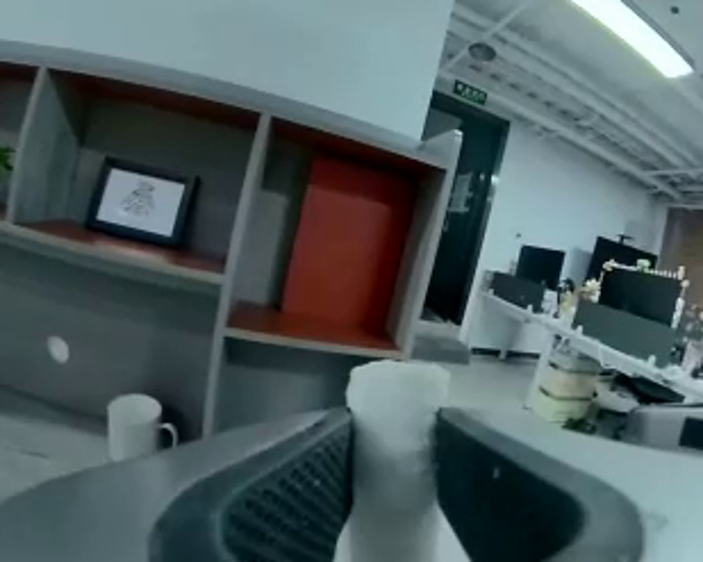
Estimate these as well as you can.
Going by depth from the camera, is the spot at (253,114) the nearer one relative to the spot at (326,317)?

yes

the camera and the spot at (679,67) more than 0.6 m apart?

yes

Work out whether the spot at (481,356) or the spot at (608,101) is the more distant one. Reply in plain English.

It would be the spot at (481,356).

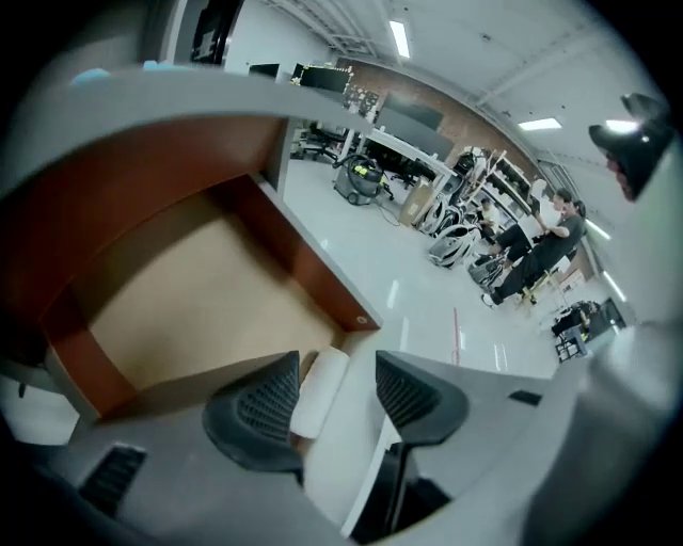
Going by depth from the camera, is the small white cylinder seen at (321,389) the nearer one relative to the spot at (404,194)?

yes

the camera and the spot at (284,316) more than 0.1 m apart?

yes

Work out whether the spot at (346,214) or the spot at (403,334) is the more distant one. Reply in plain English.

It would be the spot at (346,214).

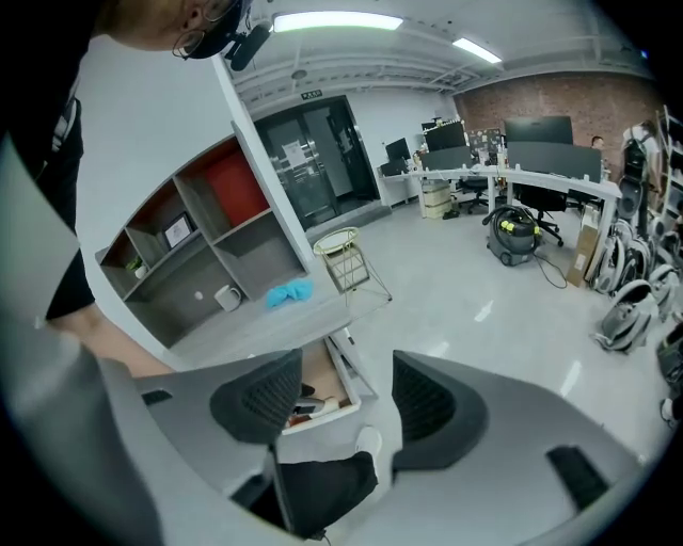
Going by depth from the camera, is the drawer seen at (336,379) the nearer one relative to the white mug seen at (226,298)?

yes

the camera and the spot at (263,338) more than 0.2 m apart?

yes

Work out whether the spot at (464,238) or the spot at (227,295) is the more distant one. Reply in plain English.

It would be the spot at (464,238).

